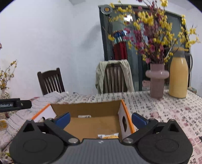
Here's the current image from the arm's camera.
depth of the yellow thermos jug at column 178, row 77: 408 millimetres.
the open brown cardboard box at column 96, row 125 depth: 333 millimetres.
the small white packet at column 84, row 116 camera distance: 387 millimetres.
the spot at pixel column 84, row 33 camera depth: 1639 millimetres.
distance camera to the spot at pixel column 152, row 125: 73 millimetres.
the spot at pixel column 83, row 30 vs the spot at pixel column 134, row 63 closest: The spot at pixel column 83, row 30.
